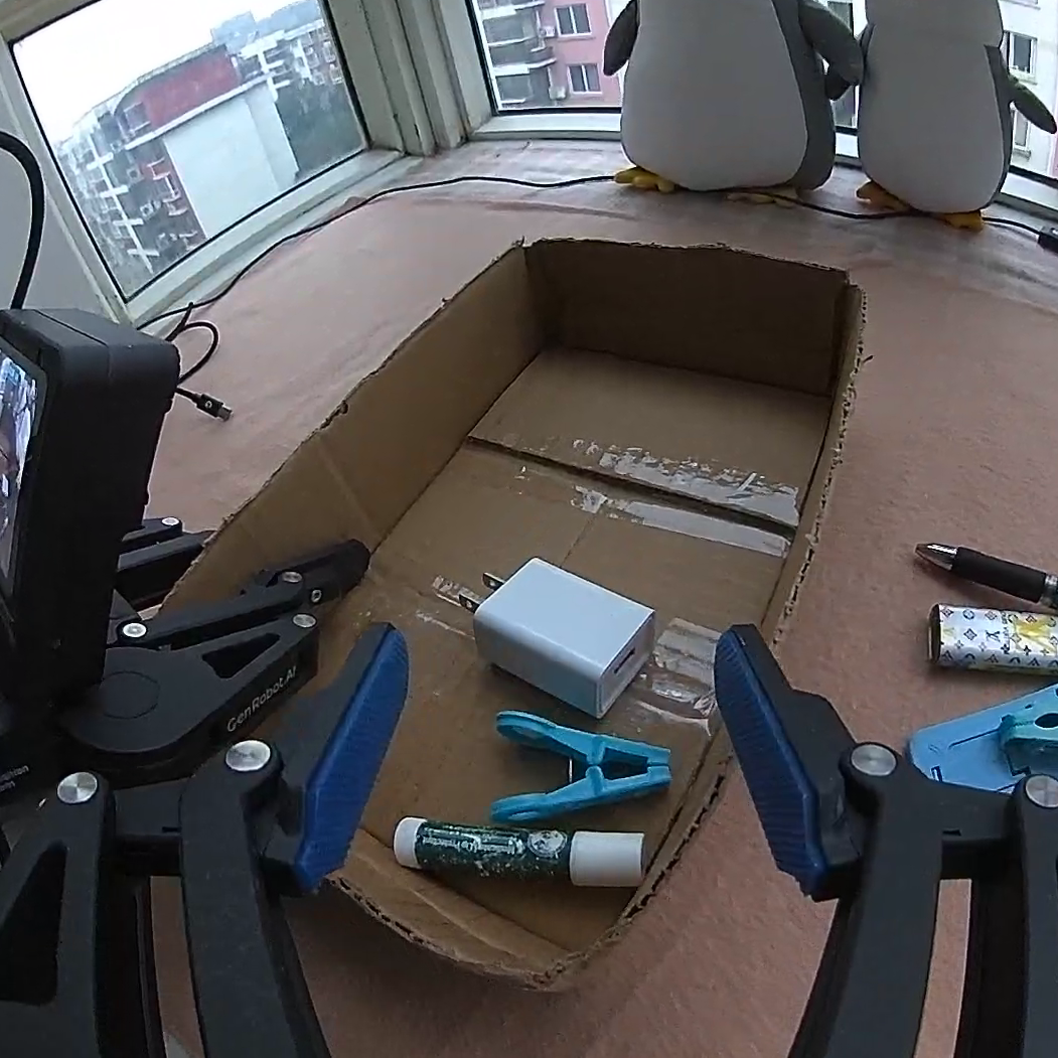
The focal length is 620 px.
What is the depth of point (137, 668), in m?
0.12
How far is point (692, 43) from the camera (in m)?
0.37
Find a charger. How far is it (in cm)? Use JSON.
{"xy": [567, 647], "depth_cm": 17.6}
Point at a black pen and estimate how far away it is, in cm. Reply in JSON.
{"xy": [1010, 572], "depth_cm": 18.0}
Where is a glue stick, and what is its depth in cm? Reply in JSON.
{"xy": [521, 849], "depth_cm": 14.4}
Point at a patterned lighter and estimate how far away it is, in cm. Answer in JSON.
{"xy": [1020, 637], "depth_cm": 16.4}
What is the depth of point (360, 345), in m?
0.38
